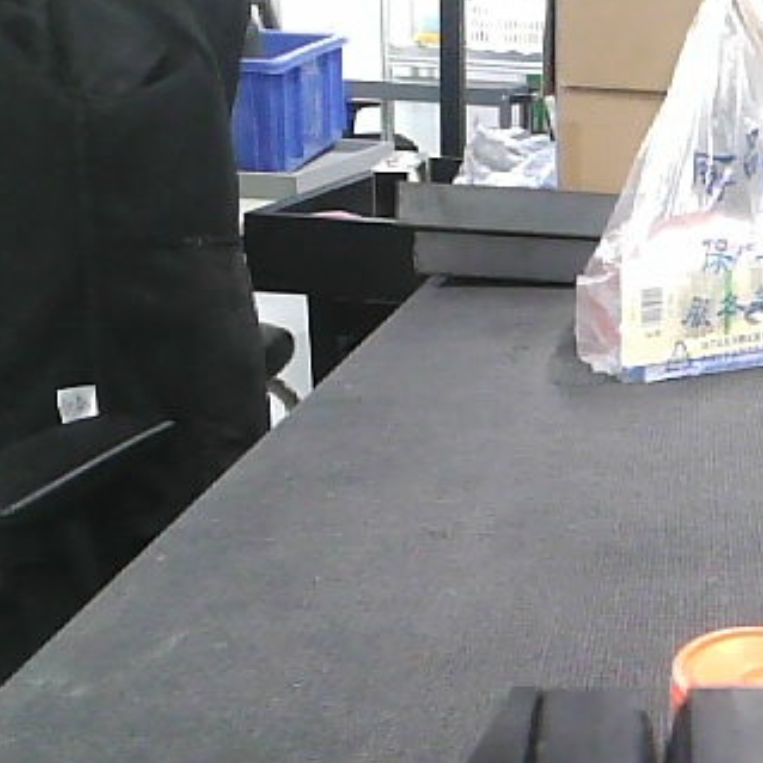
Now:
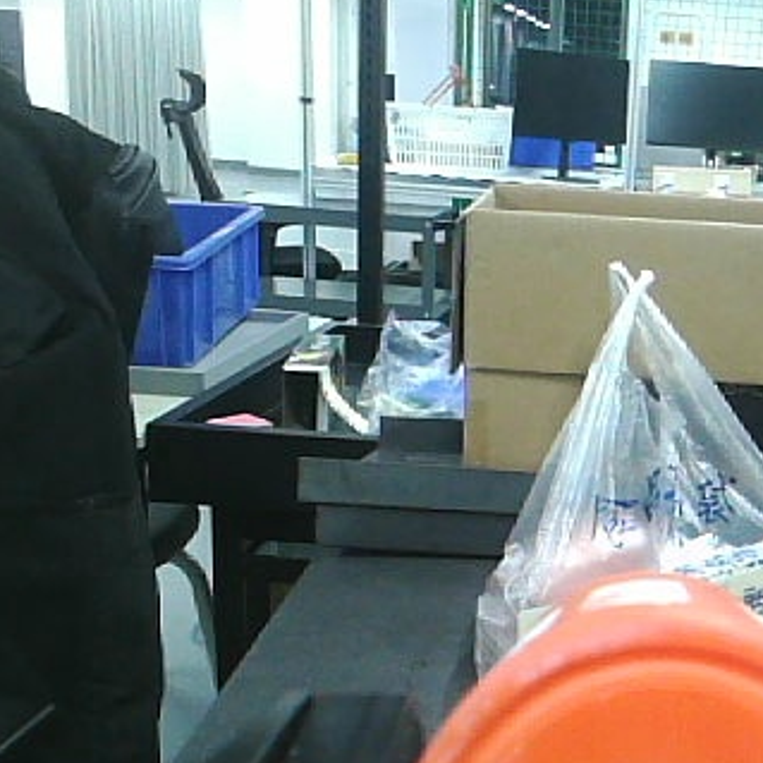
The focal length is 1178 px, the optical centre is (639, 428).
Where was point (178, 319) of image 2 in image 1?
[269, 126]
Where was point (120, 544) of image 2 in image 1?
[227, 286]
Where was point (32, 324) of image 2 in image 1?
[137, 60]
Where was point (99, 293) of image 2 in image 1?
[199, 34]
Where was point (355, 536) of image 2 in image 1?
[452, 263]
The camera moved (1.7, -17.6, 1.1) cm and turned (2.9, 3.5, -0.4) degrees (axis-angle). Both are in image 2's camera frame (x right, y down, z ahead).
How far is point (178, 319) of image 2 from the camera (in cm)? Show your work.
In image 1: (269, 126)
Lens distortion: small
With the camera's turn undone = (269, 126) rotated by (-2.9, -3.5, 0.4) degrees = (195, 180)
Disparity in y = 180 - 319 = -139 px
Pixels from centre = 180 - 428 = -248 px
Depth = (focal length * move down - pixels from centre * move ahead) / disparity = (1178 * (-17.6) - (-248) * 1.1) / (-139) = (-20732.8 - (-272.8)) / (-139) = -20460 / (-139) = 147.2 cm
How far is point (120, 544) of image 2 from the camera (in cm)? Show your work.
In image 1: (227, 286)
Lens distortion: small
With the camera's turn undone = (227, 286) rotated by (-2.9, -3.5, 0.4) degrees = (147, 340)
Disparity in y = 340 - 544 = -204 px
Pixels from centre = 340 - 428 = -88 px
Depth = (focal length * move down - pixels from centre * move ahead) / disparity = (1178 * (-17.6) - (-88) * 1.1) / (-204) = (-20732.8 - (-96.8)) / (-204) = -20636 / (-204) = 101.2 cm
